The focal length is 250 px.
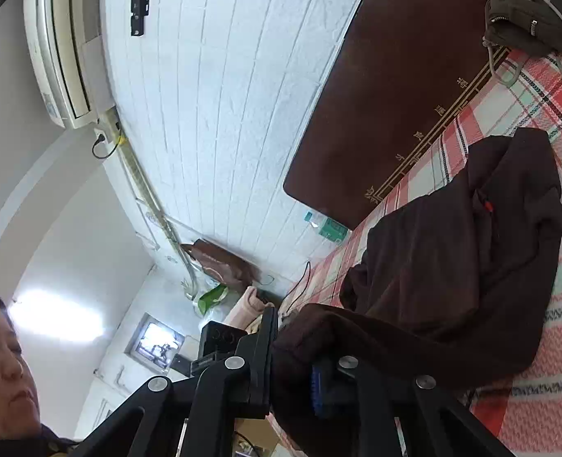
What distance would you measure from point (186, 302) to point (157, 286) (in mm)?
406

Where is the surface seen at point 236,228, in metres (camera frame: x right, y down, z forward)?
(-0.199, 0.000, 1.137)

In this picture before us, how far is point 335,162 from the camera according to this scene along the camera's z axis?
2.005ft

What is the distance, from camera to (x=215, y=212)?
1115 millimetres

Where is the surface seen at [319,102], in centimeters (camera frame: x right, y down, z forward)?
(8.1, -27.6, 50.0)

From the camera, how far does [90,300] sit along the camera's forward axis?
1.67 metres

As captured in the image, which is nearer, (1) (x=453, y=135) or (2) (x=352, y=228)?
(1) (x=453, y=135)

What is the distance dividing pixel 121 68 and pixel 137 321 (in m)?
2.65

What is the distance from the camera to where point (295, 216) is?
0.88 meters

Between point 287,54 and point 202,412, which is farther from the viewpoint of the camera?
point 287,54

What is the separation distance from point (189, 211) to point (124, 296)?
5.772ft

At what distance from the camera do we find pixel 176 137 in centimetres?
82.4

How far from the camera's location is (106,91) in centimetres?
73.2

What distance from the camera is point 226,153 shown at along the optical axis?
30.97 inches

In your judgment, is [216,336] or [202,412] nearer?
[202,412]

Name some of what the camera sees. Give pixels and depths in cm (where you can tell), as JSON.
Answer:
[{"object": "air conditioner", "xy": [64, 42]}, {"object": "headboard", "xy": [404, 96], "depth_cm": 39.3}]

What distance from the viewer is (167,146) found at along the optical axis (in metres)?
0.89

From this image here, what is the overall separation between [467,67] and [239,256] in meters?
1.27
